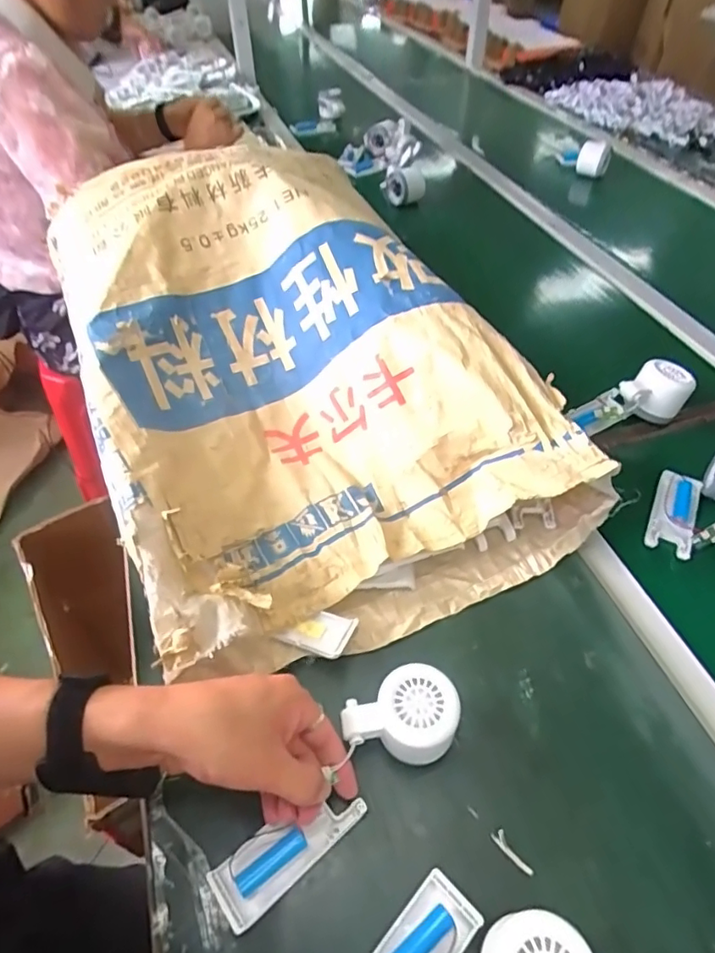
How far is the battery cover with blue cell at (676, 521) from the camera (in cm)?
55.0
